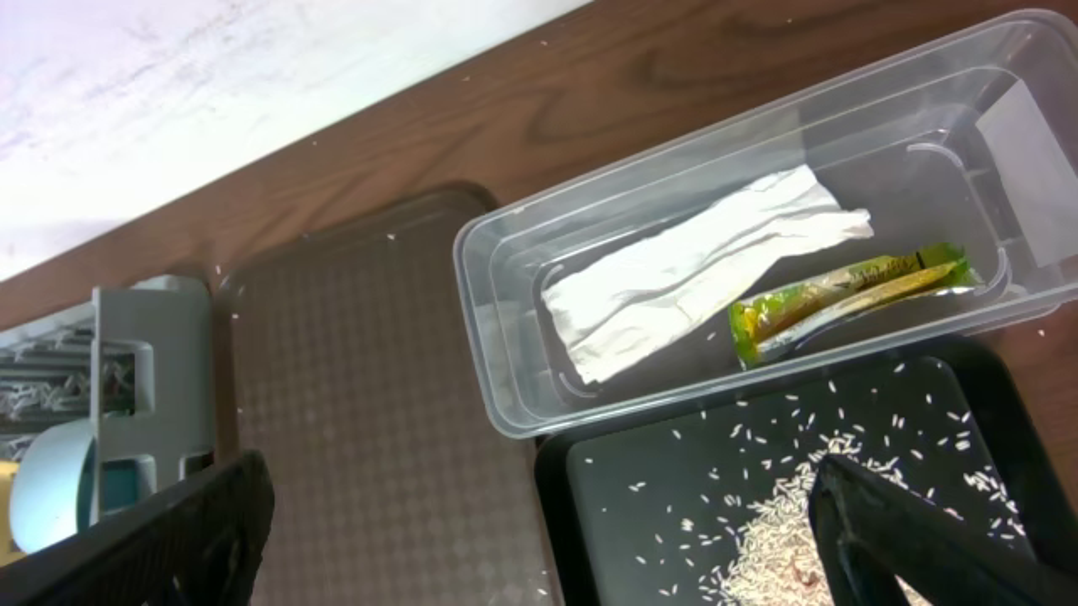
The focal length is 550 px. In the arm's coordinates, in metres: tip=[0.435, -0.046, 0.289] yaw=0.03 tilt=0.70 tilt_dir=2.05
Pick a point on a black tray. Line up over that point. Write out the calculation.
Black tray: at (627, 451)
Going straight down, the gripper lands at: (687, 431)
Gap right in the picture ≈ -0.040 m
Gap up in the picture ≈ -0.015 m
Picture right, in the arm's axes = (cos(yaw), sin(yaw)) = (cos(0.03), sin(0.03)) = (1.000, 0.030)
Picture up, in the arm's axes = (-sin(yaw), cos(yaw)) = (-0.030, 1.000)
Move = gap right × picture right + gap up × picture up = -0.040 × (1.000, 0.030) + (-0.015) × (-0.030, 1.000) = (-0.040, -0.016) m
Goal = tip + move = (0.435, -0.046) + (-0.040, -0.016) = (0.395, -0.062) m
Length of the move = √((-0.040)² + (-0.016)²) = 0.043 m
Lined up to begin with (within 0.02 m)? 0.043 ≥ 0.02, so no
